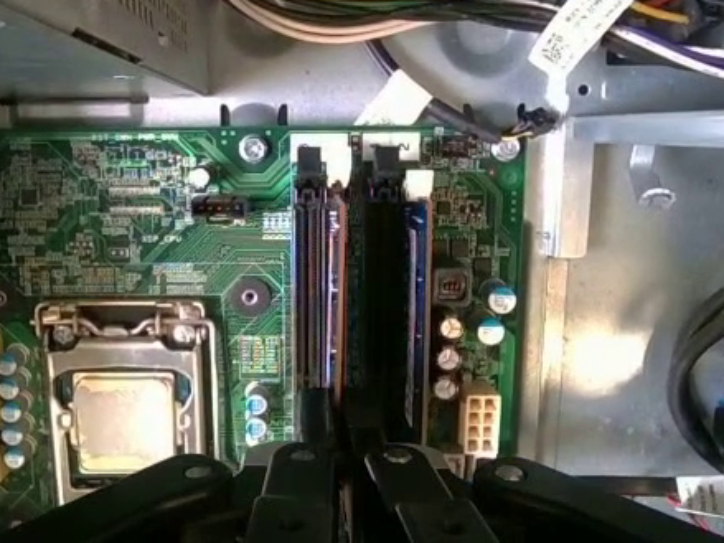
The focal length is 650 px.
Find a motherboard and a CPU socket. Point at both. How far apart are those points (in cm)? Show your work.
Motherboard: pixel (9, 319), depth ~ 19.6 cm
CPU socket: pixel (132, 387), depth ~ 19.4 cm
Gap in the image plane ~ 4.3 cm
Depth gap = 19.6 - 19.4 = 0.2 cm
Straight-line distance = sqrt(gap in the image plane**2 + depth gap**2) = sqrt(4.3**2 + 0.2**2) = 4.3 cm
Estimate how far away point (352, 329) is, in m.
0.183
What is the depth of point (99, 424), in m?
0.196
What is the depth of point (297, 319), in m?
0.189
